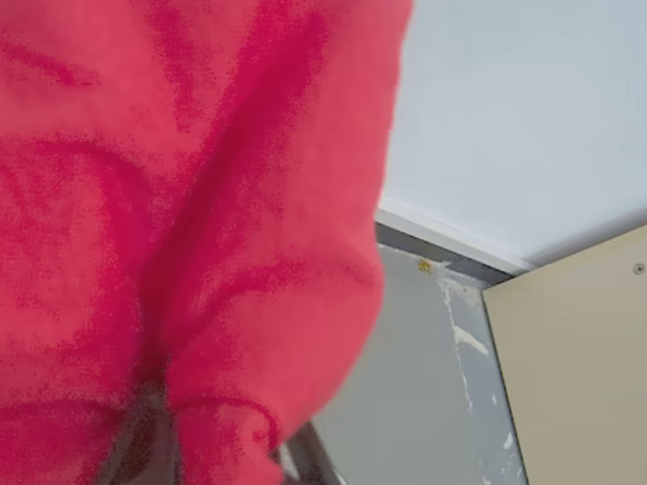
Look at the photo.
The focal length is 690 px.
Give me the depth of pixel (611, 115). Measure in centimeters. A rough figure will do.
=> 69 centimeters.
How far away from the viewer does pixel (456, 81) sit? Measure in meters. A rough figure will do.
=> 0.62 meters.
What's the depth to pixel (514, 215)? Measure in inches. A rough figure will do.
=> 33 inches.
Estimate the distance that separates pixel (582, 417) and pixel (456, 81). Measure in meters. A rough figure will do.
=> 0.51 meters.
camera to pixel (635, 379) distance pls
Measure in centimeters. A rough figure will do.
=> 87 centimeters.
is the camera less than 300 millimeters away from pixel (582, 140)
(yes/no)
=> No.
